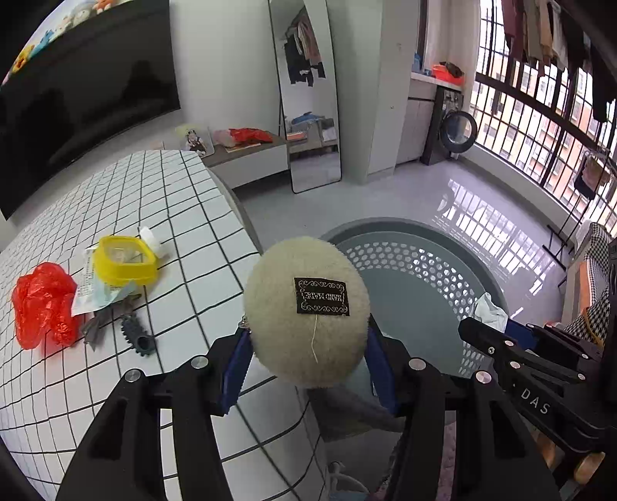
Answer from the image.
Which one is closer to the lens, the spot at pixel 453,309 or the spot at pixel 491,156, in this image?
Answer:
The spot at pixel 453,309
Next, the distance between the spot at pixel 135,257 and the spot at pixel 327,316.
Answer:
21.1 cm
Say which is nearer to the lens: the spot at pixel 376,174 or the spot at pixel 135,257.
Answer:
The spot at pixel 135,257
Distance from camera: which is greater, the spot at pixel 327,316 or the spot at pixel 431,280?
Answer:
The spot at pixel 431,280
What's the camera depth reading for the spot at pixel 352,119?
Answer:
141.0 cm
